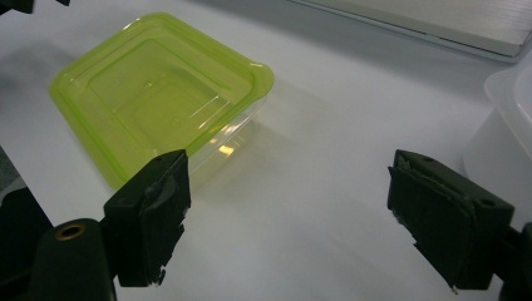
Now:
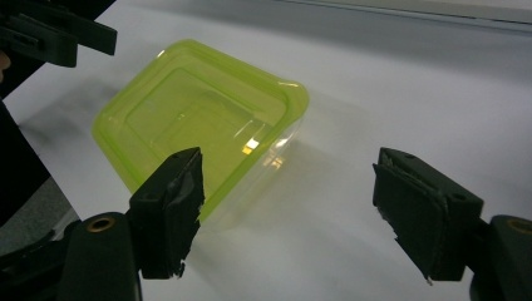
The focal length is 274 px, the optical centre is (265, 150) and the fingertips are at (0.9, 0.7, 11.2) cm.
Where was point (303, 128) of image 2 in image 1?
[263, 110]
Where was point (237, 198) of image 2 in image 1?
[195, 170]
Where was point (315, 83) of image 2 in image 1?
[278, 70]
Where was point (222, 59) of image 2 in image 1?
[195, 35]
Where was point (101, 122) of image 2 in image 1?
[61, 82]
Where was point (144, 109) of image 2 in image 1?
[110, 77]
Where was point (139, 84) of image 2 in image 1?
[107, 50]
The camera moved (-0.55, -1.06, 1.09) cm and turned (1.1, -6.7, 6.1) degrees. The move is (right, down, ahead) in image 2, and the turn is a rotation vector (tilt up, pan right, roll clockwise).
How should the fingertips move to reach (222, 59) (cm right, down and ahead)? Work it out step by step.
Same point in image 1: (195, 35)
Lens distortion: small
With the camera's turn undone = (195, 35) rotated by (-1.1, 6.7, -6.1) degrees = (218, 50)
Shift in y = 50 − 59 = -9 px, too small to triangulate
Depth by eye ≈ 20.4 cm
Right of the camera = (x − centre x) × depth ÷ focal length = (222 − 265) × 20.4 ÷ 274 = -3.2 cm
Down from the camera = (y − centre y) × depth ÷ focal length = (59 − 150) × 20.4 ÷ 274 = -6.8 cm
Offset = (right, down, depth) − fingertips = (-3.2, -6.8, 20.4) − (0.9, 0.7, 11.2) = (-4.1, -7.5, 9.2) cm
Between the fingers? no
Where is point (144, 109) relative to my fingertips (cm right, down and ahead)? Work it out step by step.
Same point in image 1: (110, 77)
Lens distortion: small
With the camera's turn undone = (110, 77) rotated by (-1.1, 6.7, -6.1) degrees = (144, 101)
Shift in y = 101 − 109 = -8 px, too small to triangulate
Depth by eye ≈ 25.9 cm
Right of the camera = (x − centre x) × depth ÷ focal length = (144 − 265) × 25.9 ÷ 274 = -11.4 cm
Down from the camera = (y − centre y) × depth ÷ focal length = (109 − 150) × 25.9 ÷ 274 = -3.9 cm
Offset = (right, down, depth) − fingertips = (-11.4, -3.9, 25.9) − (0.9, 0.7, 11.2) = (-12.3, -4.6, 14.7) cm
Between the fingers? no
